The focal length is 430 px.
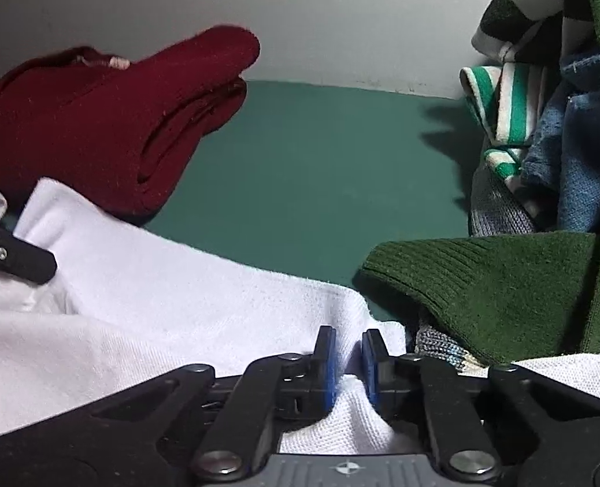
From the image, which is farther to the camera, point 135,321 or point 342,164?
point 342,164

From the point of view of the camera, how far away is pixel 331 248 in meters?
0.23

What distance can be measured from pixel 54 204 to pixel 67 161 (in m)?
0.04

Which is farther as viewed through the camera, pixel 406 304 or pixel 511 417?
pixel 406 304

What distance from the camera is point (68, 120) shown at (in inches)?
10.18

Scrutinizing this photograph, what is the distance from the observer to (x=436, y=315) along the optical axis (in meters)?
0.17

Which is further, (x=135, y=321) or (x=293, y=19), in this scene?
(x=293, y=19)

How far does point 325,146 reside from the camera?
0.31m

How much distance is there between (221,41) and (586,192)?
0.954ft

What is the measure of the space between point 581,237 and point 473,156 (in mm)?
150

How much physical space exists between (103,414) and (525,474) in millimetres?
72

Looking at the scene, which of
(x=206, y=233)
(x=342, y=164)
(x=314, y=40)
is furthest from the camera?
(x=314, y=40)

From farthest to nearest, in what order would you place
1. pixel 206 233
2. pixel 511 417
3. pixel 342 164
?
pixel 342 164, pixel 206 233, pixel 511 417

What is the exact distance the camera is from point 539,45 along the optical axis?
0.754 feet

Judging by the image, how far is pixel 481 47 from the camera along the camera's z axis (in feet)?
0.85

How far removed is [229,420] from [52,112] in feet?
0.96

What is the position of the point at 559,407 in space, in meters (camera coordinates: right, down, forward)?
(0.050, 0.033, 0.069)

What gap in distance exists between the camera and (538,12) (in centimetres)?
21.3

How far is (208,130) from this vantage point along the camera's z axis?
12.97 inches

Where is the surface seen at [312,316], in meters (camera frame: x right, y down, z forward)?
(0.005, 0.028, 0.166)

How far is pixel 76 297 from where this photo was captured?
0.596 ft

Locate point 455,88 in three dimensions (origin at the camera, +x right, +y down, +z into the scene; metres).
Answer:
(0.142, -0.144, 0.364)

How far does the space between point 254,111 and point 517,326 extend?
0.925 ft
